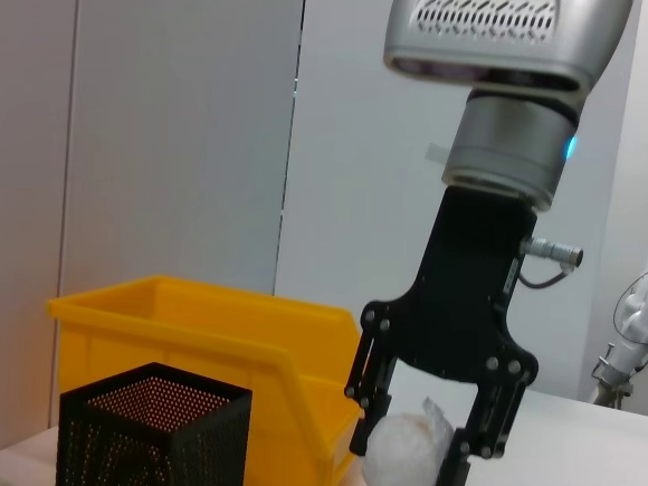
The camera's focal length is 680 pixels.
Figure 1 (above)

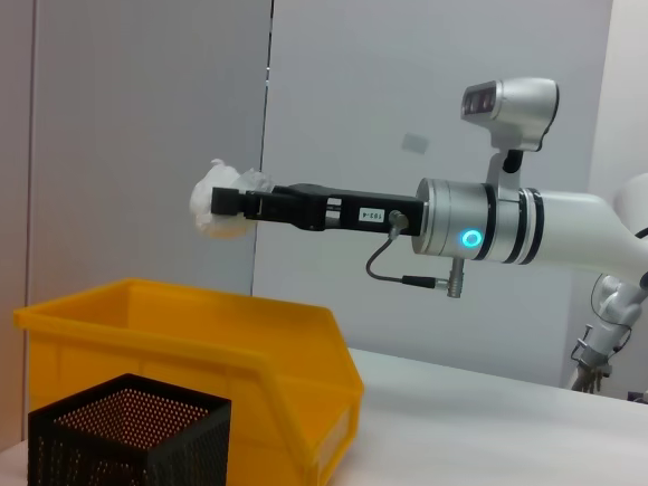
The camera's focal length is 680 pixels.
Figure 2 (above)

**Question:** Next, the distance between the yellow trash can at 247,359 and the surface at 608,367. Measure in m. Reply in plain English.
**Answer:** Straight line: 1.77 m.

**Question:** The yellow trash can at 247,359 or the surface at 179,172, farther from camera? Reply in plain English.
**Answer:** It's the surface at 179,172.

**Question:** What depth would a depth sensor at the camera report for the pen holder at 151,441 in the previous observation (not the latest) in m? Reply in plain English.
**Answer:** I'd estimate 0.32 m.

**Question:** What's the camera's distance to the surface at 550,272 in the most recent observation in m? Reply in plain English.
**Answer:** Roughly 0.81 m from the viewpoint.

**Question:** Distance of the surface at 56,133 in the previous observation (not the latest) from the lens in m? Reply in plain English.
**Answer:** About 0.52 m from the camera.

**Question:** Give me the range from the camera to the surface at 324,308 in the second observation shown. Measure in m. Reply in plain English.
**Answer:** Roughly 0.54 m.

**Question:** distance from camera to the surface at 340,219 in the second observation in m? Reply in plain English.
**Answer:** It's about 0.52 m away.

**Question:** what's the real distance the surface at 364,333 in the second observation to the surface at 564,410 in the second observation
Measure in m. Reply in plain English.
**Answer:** Straight line: 0.27 m.

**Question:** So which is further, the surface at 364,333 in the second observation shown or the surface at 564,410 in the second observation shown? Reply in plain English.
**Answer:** The surface at 364,333 in the second observation shown is deeper.

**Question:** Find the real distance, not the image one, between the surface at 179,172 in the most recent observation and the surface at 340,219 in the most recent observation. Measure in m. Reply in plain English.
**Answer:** 0.25 m

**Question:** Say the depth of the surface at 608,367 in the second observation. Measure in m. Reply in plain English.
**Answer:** Roughly 1.94 m.

